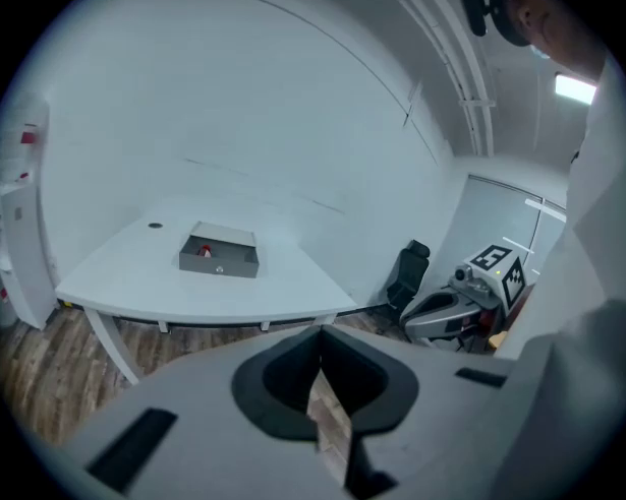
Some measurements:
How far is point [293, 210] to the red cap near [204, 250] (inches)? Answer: 21.6 inches
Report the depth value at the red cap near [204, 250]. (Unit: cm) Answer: 44.6 centimeters
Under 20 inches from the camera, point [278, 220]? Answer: nope
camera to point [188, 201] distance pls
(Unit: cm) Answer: 60.0 centimeters
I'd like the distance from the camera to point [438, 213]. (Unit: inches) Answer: 72.5 inches
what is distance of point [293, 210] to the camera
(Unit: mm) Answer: 882 millimeters
